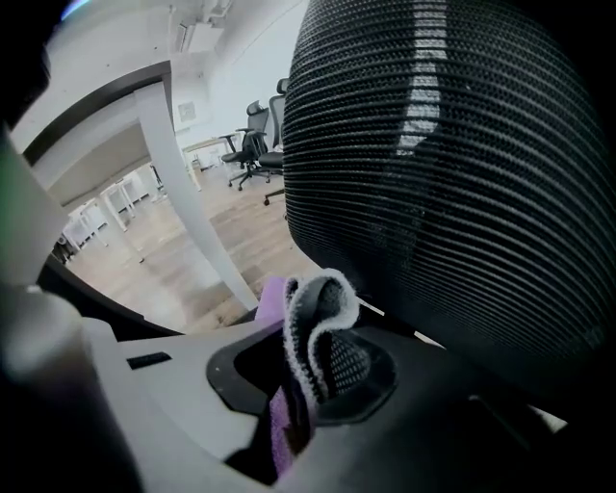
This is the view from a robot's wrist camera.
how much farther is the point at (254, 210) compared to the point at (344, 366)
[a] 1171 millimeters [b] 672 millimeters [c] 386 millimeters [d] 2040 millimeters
a
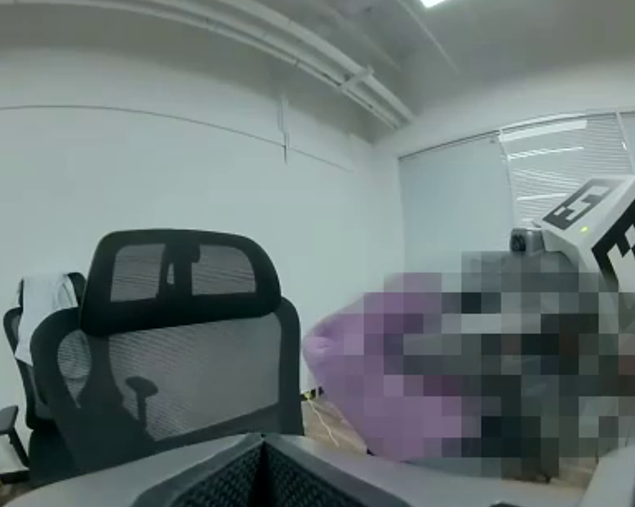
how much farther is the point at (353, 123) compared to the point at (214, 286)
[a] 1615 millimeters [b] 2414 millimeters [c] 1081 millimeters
b
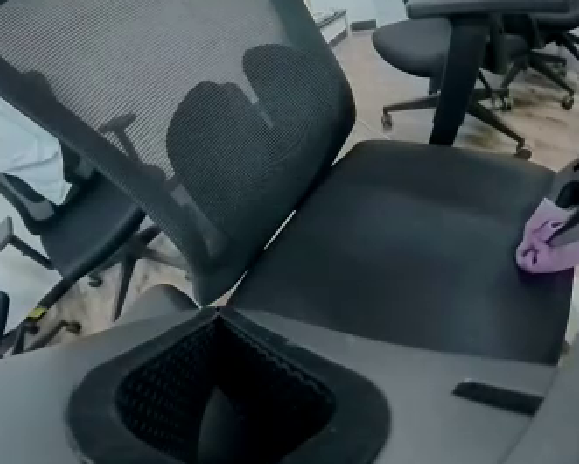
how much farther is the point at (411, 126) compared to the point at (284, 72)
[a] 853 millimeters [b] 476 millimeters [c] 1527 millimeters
a
